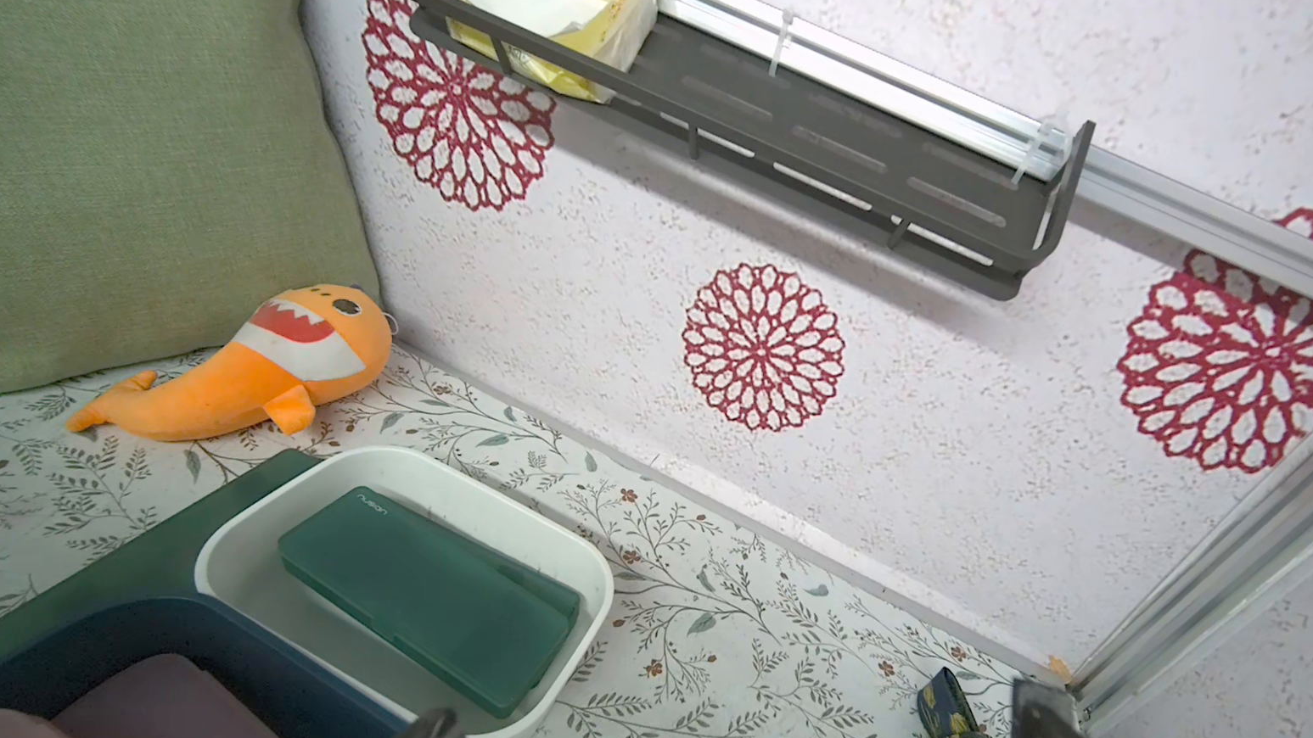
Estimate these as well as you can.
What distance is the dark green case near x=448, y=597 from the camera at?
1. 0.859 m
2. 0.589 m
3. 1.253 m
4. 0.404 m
4
